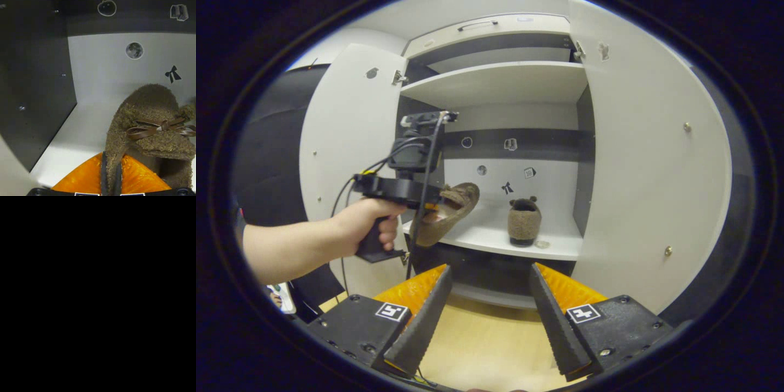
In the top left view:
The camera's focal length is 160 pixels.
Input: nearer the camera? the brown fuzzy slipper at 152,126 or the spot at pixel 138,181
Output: spot at pixel 138,181
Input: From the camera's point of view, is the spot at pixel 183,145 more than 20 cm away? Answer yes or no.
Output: no
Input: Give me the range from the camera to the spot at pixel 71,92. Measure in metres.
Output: 0.372
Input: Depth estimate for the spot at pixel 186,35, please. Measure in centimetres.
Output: 27.1
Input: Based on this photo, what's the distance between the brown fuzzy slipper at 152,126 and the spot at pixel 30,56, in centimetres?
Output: 19.8
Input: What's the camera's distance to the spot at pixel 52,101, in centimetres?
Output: 28.7
